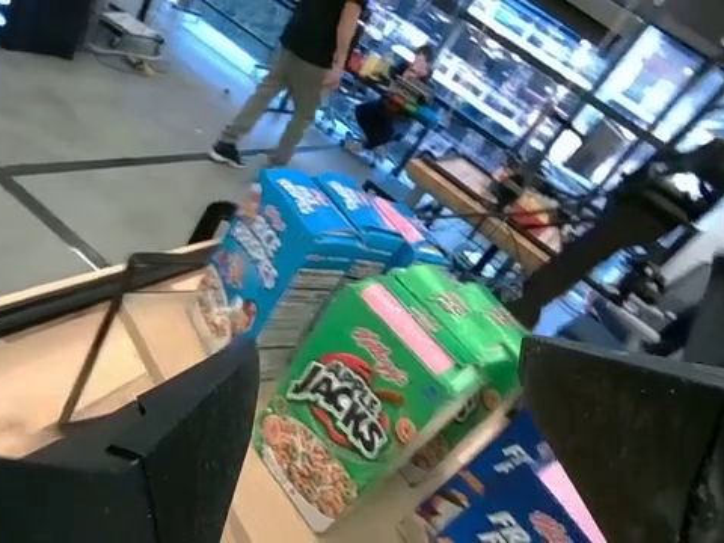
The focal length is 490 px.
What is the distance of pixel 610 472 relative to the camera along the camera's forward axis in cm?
7.7

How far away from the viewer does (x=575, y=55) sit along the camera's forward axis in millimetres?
4166

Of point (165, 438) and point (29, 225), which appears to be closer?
point (165, 438)

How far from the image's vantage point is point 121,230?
2.003 m

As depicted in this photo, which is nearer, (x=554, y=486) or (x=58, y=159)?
(x=554, y=486)

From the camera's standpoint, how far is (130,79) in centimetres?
344.3

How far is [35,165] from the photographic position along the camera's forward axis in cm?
203.3

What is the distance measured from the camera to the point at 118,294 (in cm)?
31.6

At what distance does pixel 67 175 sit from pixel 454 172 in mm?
1734

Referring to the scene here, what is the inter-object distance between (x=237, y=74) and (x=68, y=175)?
296.2 centimetres

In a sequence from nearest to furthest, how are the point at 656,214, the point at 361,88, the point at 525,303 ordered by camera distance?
the point at 656,214 < the point at 525,303 < the point at 361,88

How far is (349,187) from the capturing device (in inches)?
13.69

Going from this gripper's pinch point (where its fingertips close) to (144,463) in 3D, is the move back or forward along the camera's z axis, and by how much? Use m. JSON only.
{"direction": "back", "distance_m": 0.051}

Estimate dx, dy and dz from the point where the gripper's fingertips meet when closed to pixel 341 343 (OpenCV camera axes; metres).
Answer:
(-0.017, 0.017, 0.142)

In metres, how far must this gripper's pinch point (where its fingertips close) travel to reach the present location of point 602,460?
0.046

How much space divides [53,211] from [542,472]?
2.114m

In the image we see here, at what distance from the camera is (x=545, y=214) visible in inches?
90.94

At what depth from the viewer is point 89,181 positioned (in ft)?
7.070

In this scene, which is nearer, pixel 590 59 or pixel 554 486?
pixel 554 486

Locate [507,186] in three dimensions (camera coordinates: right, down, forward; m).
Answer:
(0.665, -0.390, 2.265)

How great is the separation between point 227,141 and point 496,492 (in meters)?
3.194

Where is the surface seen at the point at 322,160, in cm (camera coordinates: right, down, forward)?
(-31.0, -85.2, 375.7)

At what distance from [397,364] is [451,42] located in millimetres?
4246

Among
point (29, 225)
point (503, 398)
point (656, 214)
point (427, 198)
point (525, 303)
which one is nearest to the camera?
point (503, 398)

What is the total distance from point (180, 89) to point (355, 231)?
399.9 centimetres

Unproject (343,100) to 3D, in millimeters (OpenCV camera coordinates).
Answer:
(-154, -1373, 3924)

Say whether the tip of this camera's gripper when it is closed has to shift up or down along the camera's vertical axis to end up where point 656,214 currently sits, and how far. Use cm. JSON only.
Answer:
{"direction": "up", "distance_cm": 8.7}
